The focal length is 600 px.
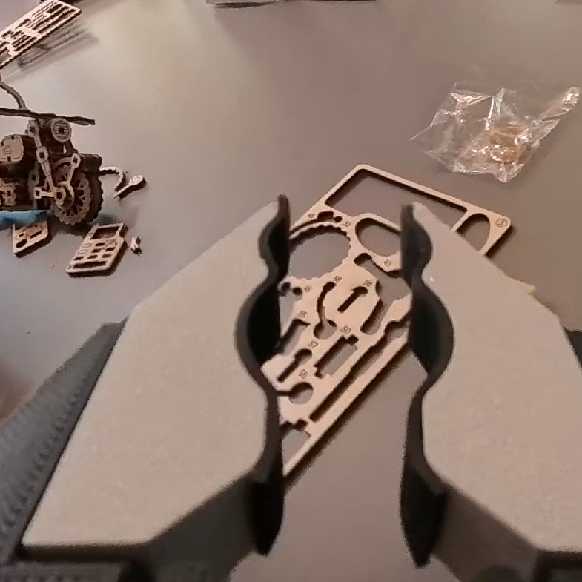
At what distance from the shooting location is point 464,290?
3.93 inches

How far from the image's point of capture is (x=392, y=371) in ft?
0.710

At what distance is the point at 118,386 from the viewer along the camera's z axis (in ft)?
0.282

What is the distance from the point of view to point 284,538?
193mm

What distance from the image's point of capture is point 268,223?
12.3 cm

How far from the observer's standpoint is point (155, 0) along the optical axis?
0.585 meters
